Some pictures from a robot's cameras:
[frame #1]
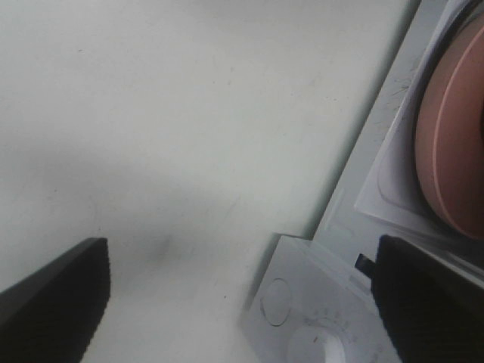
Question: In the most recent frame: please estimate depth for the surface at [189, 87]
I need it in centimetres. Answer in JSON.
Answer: {"value_cm": 27.5}

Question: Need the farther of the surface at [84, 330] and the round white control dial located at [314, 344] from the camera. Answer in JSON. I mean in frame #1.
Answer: {"value": "round white control dial located at [314, 344]"}

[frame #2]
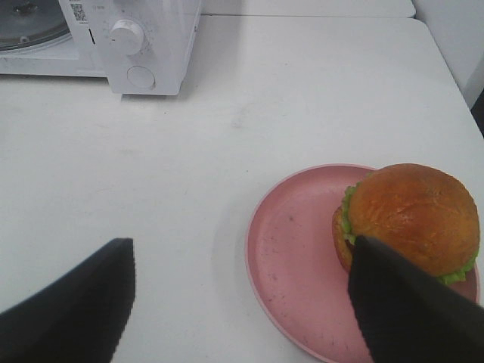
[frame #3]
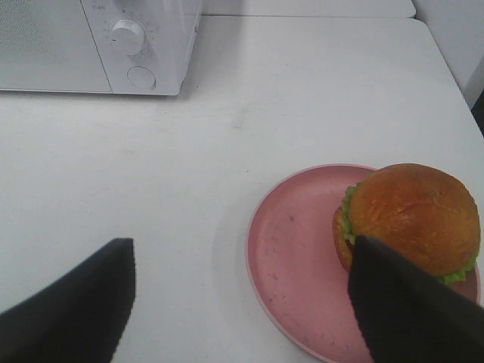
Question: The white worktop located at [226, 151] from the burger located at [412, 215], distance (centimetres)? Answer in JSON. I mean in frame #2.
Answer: {"value_cm": 25.3}

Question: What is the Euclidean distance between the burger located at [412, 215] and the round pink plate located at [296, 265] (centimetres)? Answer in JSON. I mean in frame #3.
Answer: {"value_cm": 13.0}

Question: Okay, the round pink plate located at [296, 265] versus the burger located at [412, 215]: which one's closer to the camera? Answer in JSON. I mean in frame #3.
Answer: {"value": "burger"}

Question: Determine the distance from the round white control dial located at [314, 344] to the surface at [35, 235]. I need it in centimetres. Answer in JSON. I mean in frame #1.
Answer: {"value_cm": 19.9}

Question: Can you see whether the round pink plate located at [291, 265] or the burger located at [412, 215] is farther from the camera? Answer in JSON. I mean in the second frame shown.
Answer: {"value": "round pink plate"}

